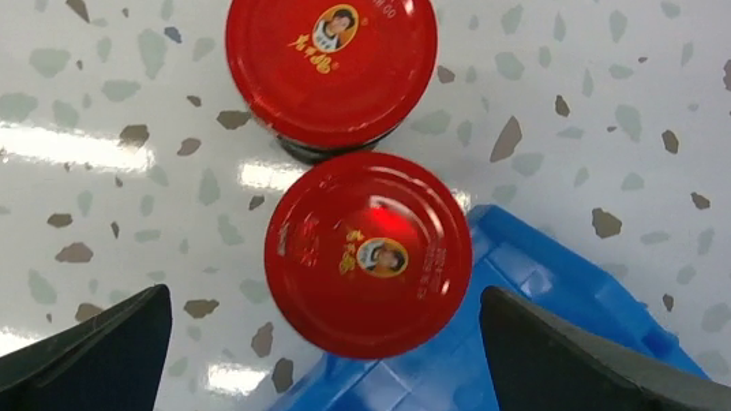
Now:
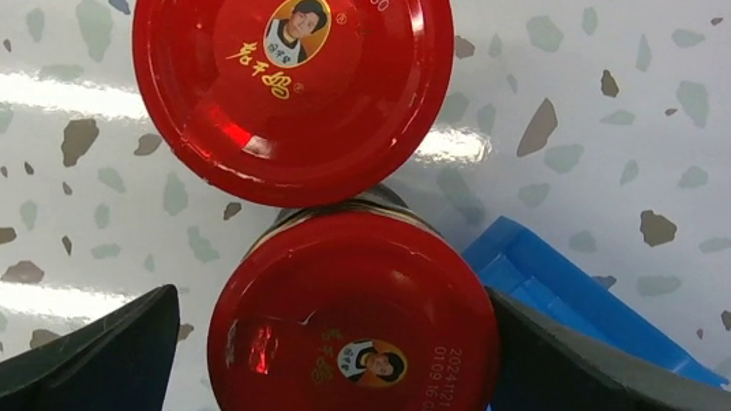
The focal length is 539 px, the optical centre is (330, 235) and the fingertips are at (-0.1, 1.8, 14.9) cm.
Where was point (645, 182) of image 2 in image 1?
[594, 185]
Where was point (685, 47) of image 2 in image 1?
[619, 78]
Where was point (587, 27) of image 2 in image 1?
[542, 62]
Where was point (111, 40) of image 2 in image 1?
[164, 62]
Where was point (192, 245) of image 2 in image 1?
[221, 231]
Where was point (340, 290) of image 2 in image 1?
[359, 205]
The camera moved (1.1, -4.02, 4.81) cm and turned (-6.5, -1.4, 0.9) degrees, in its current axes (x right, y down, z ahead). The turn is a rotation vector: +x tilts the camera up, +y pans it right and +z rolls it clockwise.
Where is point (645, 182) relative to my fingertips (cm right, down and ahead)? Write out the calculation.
In image 1: (594, 185)
Lens distortion: small
With the camera's turn undone = (594, 185) rotated by (6.5, 1.4, -0.9) degrees = (614, 117)
Shift in y = 117 - 182 = -65 px
Pixels from centre = 117 - 235 = -118 px
Depth = (focal length × move down - pixels from centre × move ahead) / shift = (539 × (-4.02) - (-118) × 4.81) / (-65) = (-2166.78 - (-567.58)) / (-65) = -1599.2 / (-65) = 24.6 cm
Right of the camera ≈ 14.6 cm
Down from the camera ≈ -2.4 cm
Offset = (right, down, depth) - fingertips = (14.6, -2.4, 24.6) - (-0.1, 1.8, 14.9) = (14.7, -4.2, 9.7) cm
Between the fingers? no
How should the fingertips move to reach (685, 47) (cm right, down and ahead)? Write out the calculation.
In image 1: (619, 78)
Lens distortion: small
With the camera's turn undone = (619, 78) rotated by (6.5, 1.4, -0.9) degrees = (646, 1)
Shift in y = 1 - 47 = -46 px
Pixels from centre = 1 - 235 = -234 px
Depth = (focal length × move down - pixels from centre × move ahead) / shift = (539 × (-4.02) - (-234) × 4.81) / (-46) = (-2166.78 - (-1125.54)) / (-46) = -1041.24 / (-46) = 22.6 cm
Right of the camera ≈ 15.1 cm
Down from the camera ≈ -8.0 cm
Offset = (right, down, depth) - fingertips = (15.1, -8.0, 22.6) - (-0.1, 1.8, 14.9) = (15.2, -9.8, 7.7) cm
Between the fingers? no
